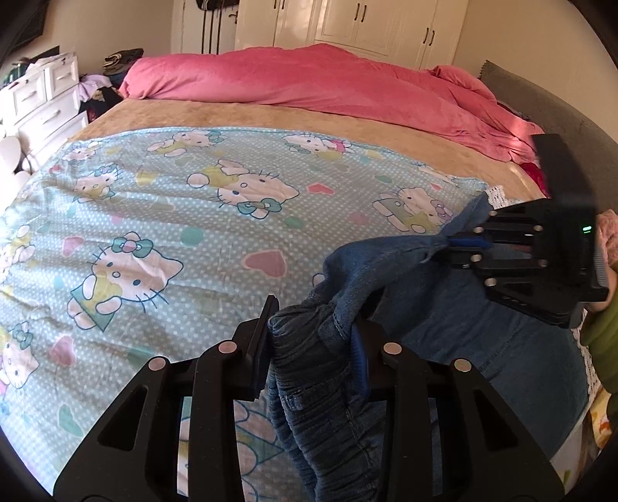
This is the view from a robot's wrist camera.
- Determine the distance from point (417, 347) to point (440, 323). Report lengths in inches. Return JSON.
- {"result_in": 1.3}
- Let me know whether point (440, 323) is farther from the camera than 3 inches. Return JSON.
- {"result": true}
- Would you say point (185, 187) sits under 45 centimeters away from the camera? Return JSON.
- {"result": true}
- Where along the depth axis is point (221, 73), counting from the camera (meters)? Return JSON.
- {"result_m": 0.438}
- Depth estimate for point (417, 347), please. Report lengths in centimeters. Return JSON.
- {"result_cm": 15.4}
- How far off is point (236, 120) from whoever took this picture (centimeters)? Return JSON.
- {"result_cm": 40.5}
